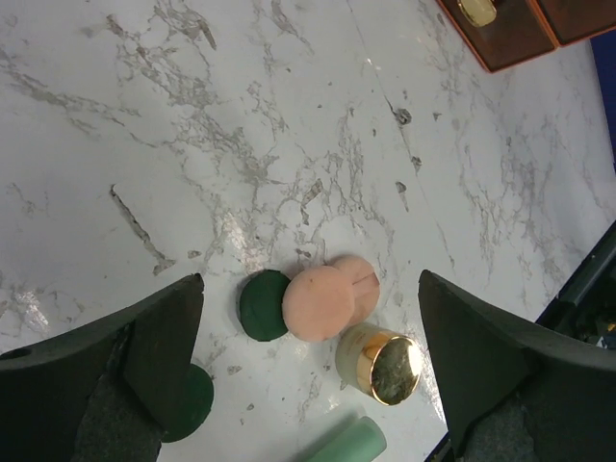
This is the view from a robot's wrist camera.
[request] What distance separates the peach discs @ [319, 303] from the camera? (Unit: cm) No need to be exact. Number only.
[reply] 29
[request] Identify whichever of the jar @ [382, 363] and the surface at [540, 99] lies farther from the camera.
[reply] surface at [540, 99]
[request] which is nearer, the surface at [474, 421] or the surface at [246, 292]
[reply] surface at [474, 421]
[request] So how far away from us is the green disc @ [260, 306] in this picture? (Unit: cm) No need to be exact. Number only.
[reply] 27
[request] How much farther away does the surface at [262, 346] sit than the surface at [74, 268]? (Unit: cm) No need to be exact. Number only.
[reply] 6
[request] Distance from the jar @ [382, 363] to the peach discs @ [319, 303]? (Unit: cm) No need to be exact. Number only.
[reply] 7
